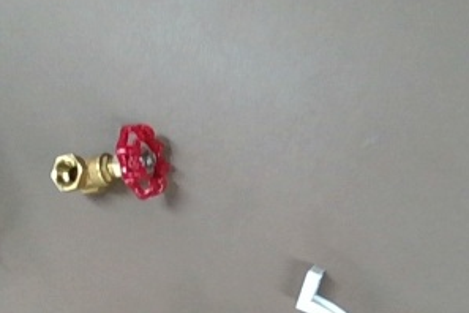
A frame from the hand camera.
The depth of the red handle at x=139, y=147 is 40.1 cm.
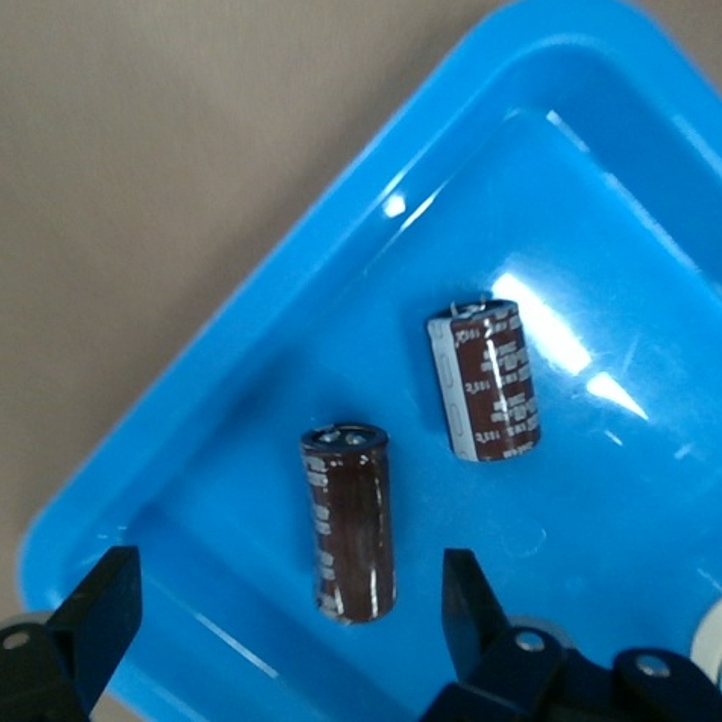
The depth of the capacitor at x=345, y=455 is 17.9 cm.
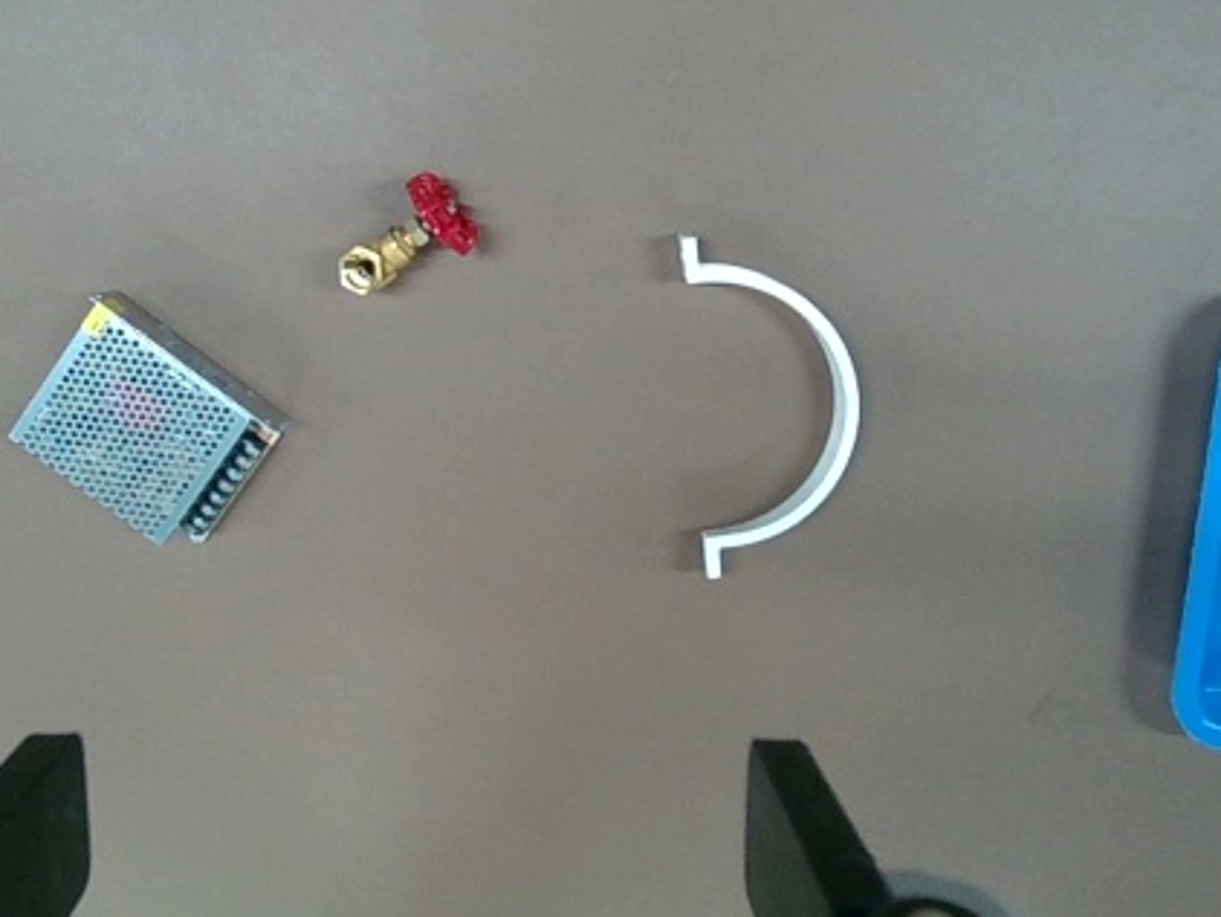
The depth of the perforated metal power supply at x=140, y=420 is 64.1 cm.
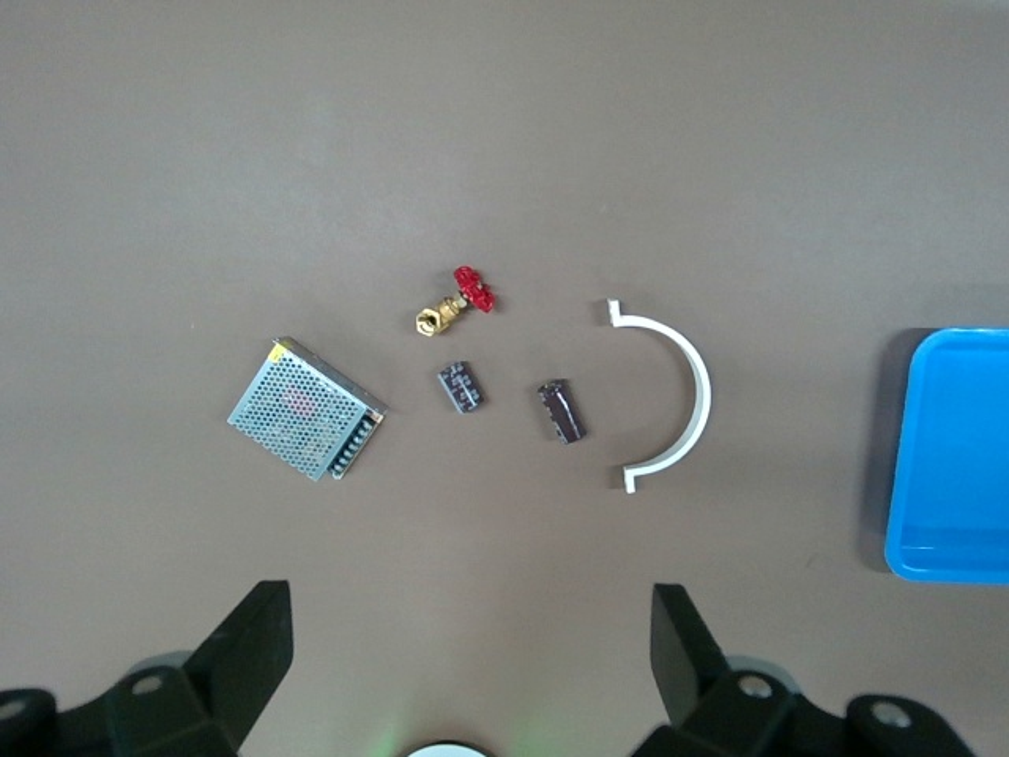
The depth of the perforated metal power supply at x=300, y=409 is 60.9 cm.
